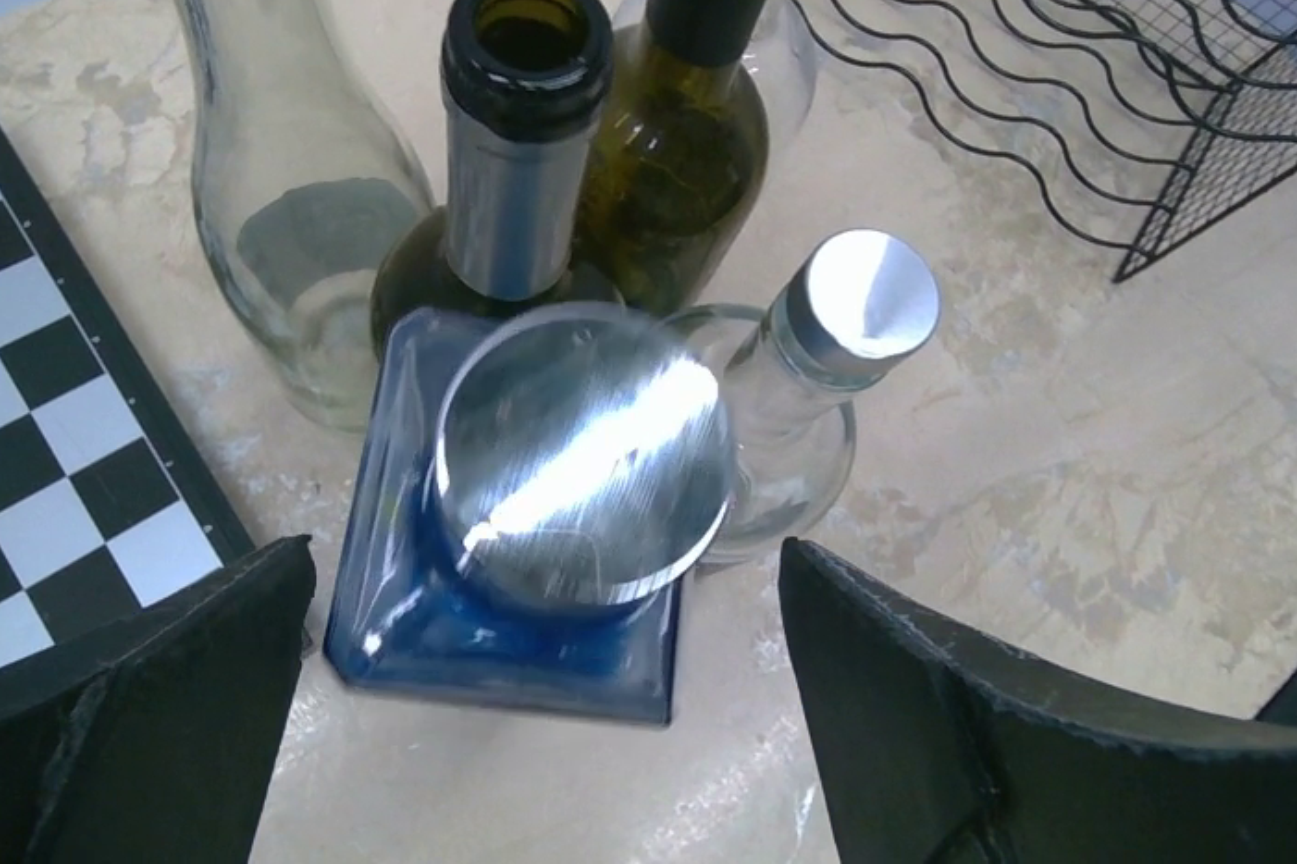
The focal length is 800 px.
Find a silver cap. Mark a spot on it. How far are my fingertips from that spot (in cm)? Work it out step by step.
Where the fingertips would meet: at (544, 558), depth ≈ 14.8 cm
Silver cap: at (861, 295), depth ≈ 17.8 cm
Forward = object depth - fingertip depth = 17.8 - 14.8 = 3.0 cm
Right of the fingertips ≈ 6.9 cm
Down from the fingertips ≈ -5.4 cm
Straight-line distance = √(forward² + right² + down²) = √(3.0² + 6.9² + (-5.4)²) = 9.3 cm
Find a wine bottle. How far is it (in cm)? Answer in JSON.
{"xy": [480, 263], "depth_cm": 17.3}
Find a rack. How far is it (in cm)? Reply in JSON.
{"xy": [1155, 87], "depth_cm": 54.2}
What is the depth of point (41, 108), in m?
0.421
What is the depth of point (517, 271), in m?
0.173
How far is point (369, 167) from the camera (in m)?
0.229
